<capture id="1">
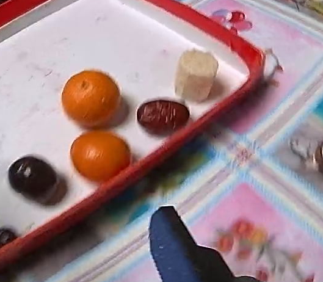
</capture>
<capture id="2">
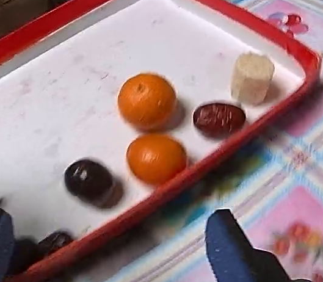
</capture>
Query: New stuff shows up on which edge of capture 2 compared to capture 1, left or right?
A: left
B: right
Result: A
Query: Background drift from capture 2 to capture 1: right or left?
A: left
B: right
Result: A
